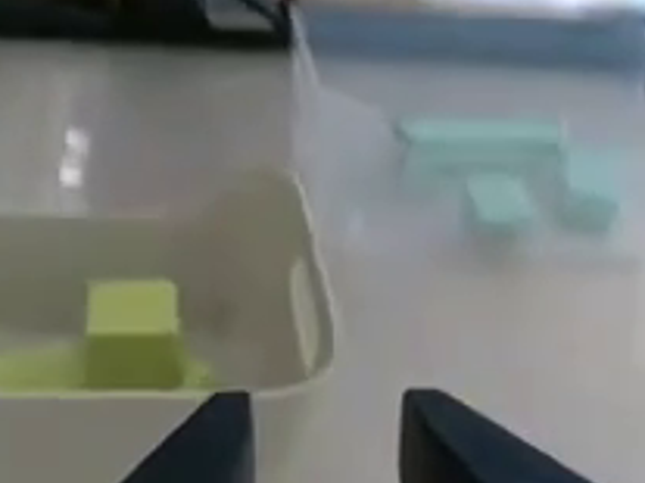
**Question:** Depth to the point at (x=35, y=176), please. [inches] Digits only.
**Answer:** 20.6

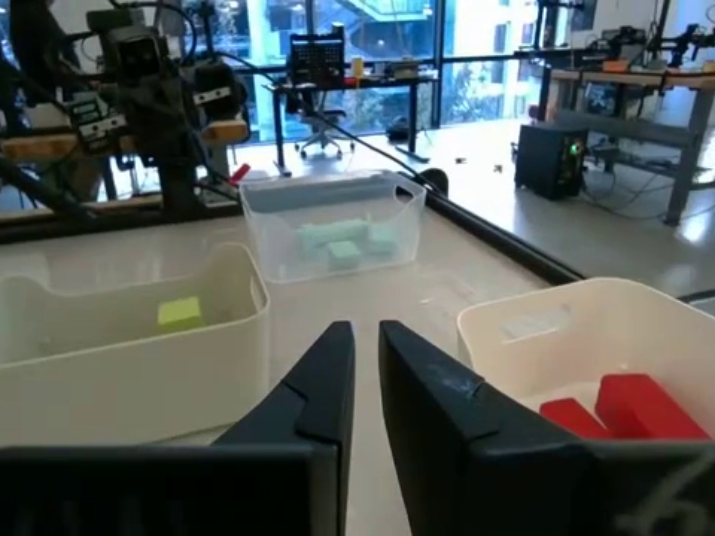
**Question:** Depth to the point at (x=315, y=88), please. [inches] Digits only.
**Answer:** 148.6

